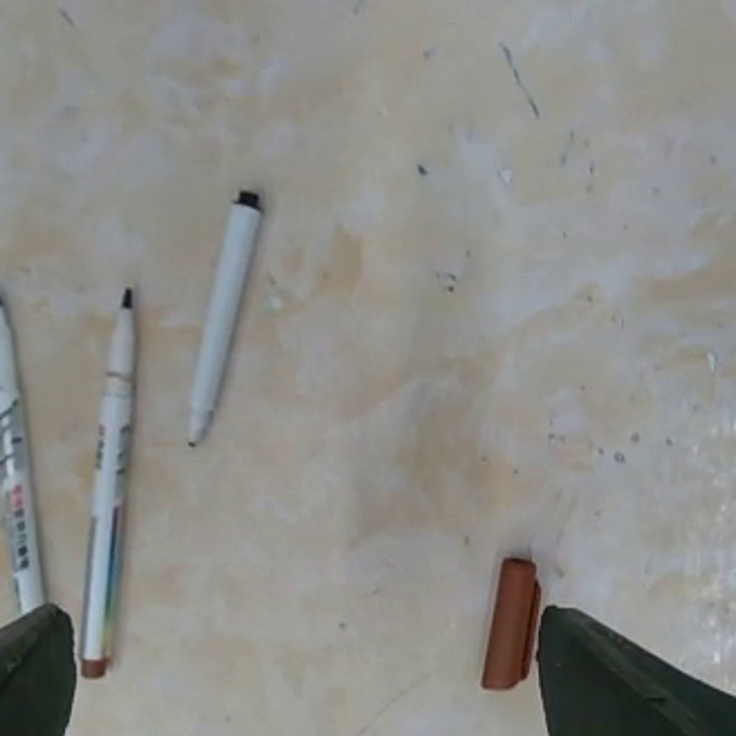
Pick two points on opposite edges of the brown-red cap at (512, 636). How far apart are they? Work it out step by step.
Real size ≈ 4.1 cm
Opposite edges: (505, 687), (523, 560)
Size in pixels = √((523 − 505)² + (687 − 560)²) = 128 px
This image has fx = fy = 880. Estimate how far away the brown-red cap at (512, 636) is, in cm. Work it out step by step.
Distance from the camera = focal length × real size / size in pixels = 880 × 4.1 / 128 = 28.2 cm
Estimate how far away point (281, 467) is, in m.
0.297
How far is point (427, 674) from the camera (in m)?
0.295
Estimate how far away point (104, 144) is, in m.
0.296
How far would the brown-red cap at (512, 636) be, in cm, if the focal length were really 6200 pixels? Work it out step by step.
Distance from the camera = focal length × real size / size in pixels = 6200 × 4.1 / 128 = 198.6 cm
